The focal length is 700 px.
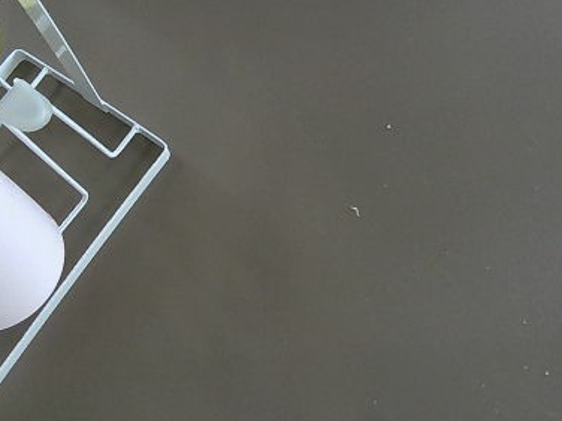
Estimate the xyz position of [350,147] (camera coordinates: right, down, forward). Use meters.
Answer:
(0.047, -0.043, 0.469)

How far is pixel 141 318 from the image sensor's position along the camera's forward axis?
438 millimetres

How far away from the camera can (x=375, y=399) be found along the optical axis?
0.430 m

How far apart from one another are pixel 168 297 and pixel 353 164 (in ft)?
0.490

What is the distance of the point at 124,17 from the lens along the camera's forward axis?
490 millimetres

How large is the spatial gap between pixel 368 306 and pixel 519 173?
135 mm

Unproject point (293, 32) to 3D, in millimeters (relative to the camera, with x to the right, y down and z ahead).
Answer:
(9, -127, 490)

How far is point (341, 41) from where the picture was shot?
0.489m

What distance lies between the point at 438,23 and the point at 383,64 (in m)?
0.052

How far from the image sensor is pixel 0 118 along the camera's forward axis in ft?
0.999

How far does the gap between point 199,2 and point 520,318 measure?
30.5 centimetres

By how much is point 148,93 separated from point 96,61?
46 mm

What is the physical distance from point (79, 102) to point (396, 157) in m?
0.220

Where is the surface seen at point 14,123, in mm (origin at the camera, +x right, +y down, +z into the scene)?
(-119, -39, 304)

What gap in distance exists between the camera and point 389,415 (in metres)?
0.428

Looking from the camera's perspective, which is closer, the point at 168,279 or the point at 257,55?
the point at 168,279

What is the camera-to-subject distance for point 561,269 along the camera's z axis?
0.452 metres

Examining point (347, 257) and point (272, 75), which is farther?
point (272, 75)

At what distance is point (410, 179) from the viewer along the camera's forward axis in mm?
464

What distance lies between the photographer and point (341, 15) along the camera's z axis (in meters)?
0.494

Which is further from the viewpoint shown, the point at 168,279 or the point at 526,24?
the point at 526,24
